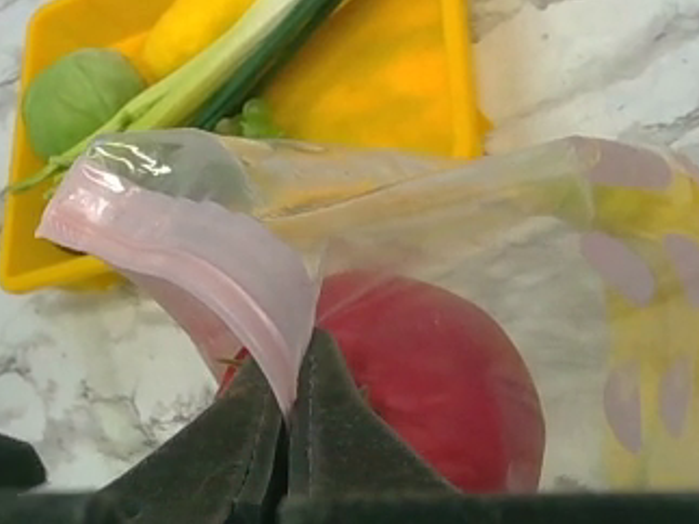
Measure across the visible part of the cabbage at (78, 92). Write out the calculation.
Physical size ≈ 9.1 cm
Edges: (26, 135), (122, 57)
Size in the image = √((122 − 26)² + (135 − 57)²) = 124 px
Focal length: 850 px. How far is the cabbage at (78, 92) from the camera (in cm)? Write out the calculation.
Distance from the camera = focal length × physical size / size in the image = 850 × 9.1 / 124 = 62.4 cm
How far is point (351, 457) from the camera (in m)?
0.091
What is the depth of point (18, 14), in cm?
82.6
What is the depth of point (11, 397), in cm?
66.5
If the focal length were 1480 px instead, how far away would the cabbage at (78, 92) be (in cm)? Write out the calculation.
Distance from the camera = focal length × physical size / size in the image = 1480 × 9.1 / 124 = 108.6 cm
